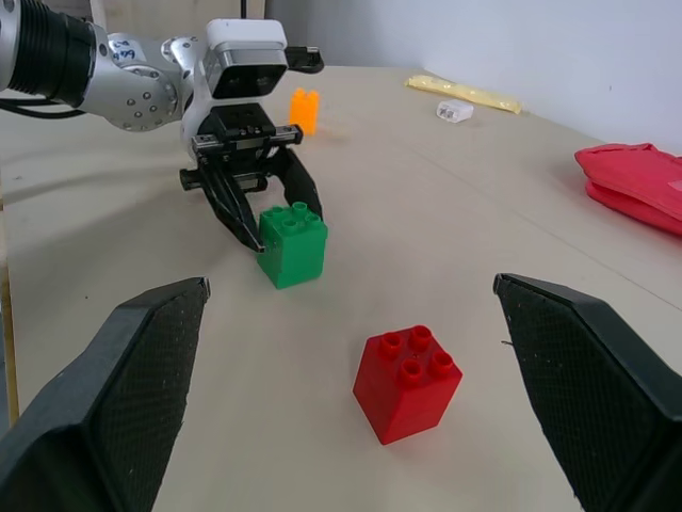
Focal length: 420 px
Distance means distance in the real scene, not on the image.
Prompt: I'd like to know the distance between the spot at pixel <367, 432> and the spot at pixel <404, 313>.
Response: 8 cm

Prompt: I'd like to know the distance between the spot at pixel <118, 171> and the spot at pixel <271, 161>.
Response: 14 cm

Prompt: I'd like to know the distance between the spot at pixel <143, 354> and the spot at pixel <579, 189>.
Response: 51 cm

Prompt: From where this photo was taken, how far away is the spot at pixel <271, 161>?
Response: 31 cm

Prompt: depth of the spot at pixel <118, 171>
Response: 35 cm

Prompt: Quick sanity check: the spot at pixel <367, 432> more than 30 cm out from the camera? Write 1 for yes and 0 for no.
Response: 0

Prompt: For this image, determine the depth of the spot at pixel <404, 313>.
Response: 25 cm

